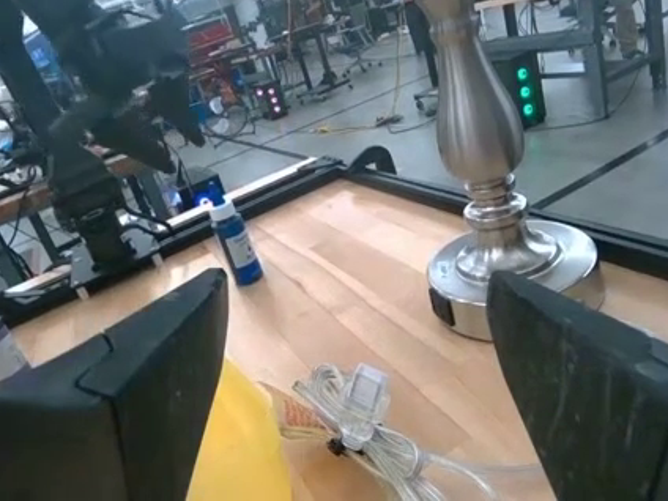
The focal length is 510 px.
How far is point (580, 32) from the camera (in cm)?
294.5
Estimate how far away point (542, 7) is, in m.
3.443
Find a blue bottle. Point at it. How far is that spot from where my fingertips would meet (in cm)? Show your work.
Where the fingertips would meet: pixel (366, 305), depth ≈ 10.9 cm
Blue bottle: pixel (226, 218), depth ≈ 56.6 cm
Forward = object depth - fingertip depth = 56.6 - 10.9 = 45.7 cm
Right of the fingertips ≈ -11.0 cm
Down from the fingertips ≈ -1.8 cm
Distance = √(forward² + right² + down²) = √(45.7² + (-11.0)² + (-1.8)²) = 47.0 cm
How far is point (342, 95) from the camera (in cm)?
447.9
